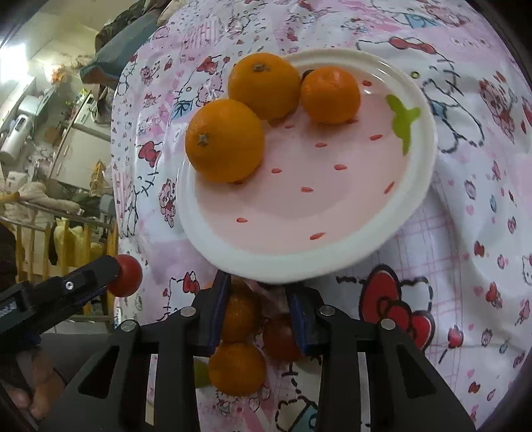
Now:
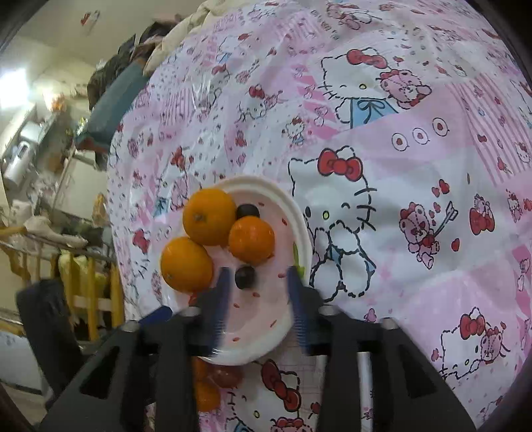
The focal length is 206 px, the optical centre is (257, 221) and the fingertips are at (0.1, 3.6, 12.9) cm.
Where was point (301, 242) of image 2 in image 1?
[403, 87]
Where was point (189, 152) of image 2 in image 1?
[222, 57]
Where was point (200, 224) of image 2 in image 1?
[262, 74]
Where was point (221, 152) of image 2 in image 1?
[271, 42]
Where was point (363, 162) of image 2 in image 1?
[434, 47]
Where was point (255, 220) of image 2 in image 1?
[337, 70]
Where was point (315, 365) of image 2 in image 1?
[455, 256]
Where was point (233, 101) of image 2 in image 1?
[277, 12]
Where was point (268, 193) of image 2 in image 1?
[341, 60]
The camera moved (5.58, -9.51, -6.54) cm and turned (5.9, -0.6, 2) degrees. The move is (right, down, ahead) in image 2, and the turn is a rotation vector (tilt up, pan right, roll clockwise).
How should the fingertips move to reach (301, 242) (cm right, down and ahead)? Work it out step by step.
In image 1: (403, 87)
Lens distortion: too large to triangulate
Depth by eye: about 15.7 cm
Right of the camera = (x - centre x) * depth / focal length = (301 - 257) * 15.7 / 206 = 3.4 cm
Down from the camera = (y - centre y) * depth / focal length = (242 - 221) * 15.7 / 206 = 1.6 cm
From the fingertips = (right, down, depth) - fingertips = (3.4, 1.6, 15.7) - (0.1, 3.6, 12.9) = (3.3, -2.0, 2.8) cm
Would the fingertips close on that exact spot? no
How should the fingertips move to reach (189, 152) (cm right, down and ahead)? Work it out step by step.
In image 1: (222, 57)
Lens distortion: too large to triangulate
Depth by eye: about 30.6 cm
Right of the camera: about -11.1 cm
Down from the camera: about -11.1 cm
From the fingertips = (right, down, depth) - fingertips = (-11.1, -11.1, 30.6) - (0.1, 3.6, 12.9) = (-11.2, -14.7, 17.7) cm
Would the fingertips close on that exact spot? no
